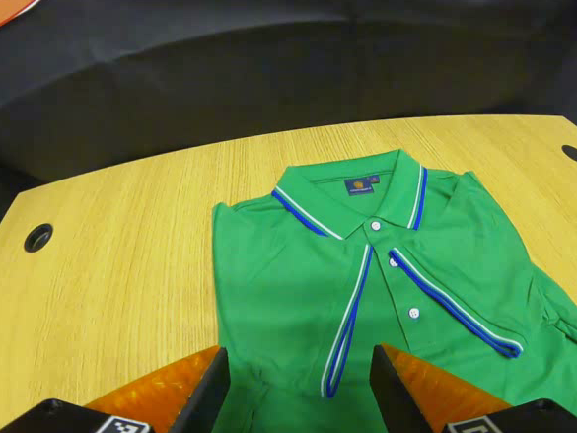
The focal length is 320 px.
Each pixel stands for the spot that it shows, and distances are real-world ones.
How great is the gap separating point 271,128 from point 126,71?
8.87 inches

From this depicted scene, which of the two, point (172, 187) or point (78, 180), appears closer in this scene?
point (172, 187)

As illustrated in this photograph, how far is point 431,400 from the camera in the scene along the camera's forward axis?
85mm

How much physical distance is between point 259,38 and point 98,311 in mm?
383

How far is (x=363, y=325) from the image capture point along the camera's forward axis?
0.711 feet

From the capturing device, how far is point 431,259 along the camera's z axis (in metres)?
0.25

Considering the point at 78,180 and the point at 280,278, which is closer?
the point at 280,278

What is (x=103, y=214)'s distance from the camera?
1.192ft

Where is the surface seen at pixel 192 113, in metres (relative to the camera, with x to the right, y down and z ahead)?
(-0.132, -0.160, 0.397)

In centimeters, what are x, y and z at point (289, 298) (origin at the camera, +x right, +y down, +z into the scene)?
(0.0, 7.5, 24.6)

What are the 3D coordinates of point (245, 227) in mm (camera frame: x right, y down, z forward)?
(-43, 12, 311)

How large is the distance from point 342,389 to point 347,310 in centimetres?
7.0

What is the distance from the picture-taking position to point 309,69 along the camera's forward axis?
0.36m

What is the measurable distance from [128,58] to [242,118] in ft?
0.61

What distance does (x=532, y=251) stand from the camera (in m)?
0.24

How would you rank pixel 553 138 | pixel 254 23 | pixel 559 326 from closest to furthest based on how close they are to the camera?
pixel 559 326 < pixel 254 23 < pixel 553 138

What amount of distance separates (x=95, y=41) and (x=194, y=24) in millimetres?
135

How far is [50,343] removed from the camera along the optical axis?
0.749ft

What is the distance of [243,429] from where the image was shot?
0.17m

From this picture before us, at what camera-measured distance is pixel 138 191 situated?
1.266 ft

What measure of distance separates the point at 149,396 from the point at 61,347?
0.23 meters

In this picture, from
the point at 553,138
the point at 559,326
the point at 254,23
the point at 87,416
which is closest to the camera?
the point at 87,416
